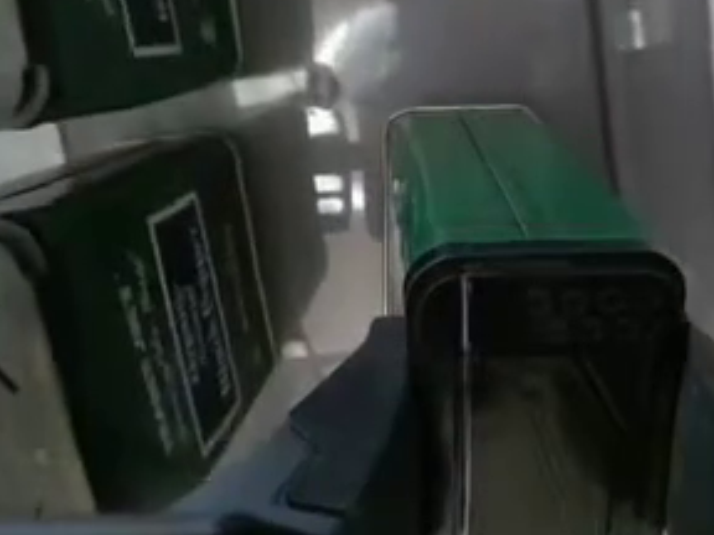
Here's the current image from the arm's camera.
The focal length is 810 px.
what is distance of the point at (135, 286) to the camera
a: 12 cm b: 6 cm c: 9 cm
a
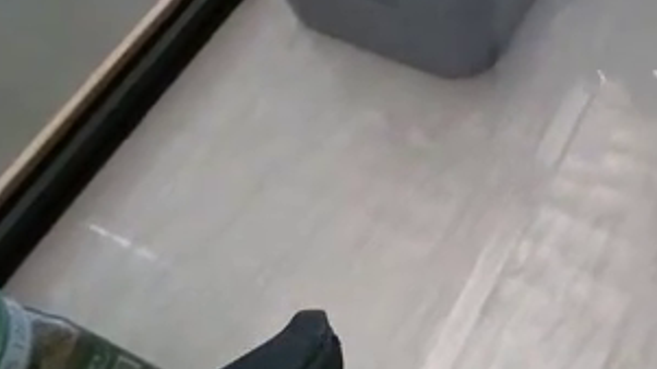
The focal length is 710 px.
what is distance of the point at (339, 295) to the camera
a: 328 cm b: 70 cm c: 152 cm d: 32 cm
d
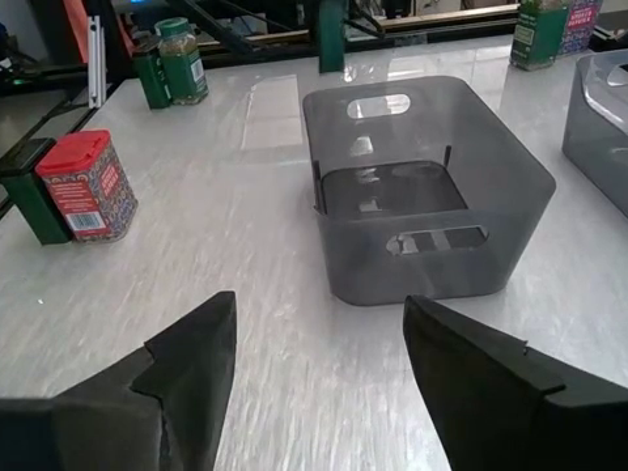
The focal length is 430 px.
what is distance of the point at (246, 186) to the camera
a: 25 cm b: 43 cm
b
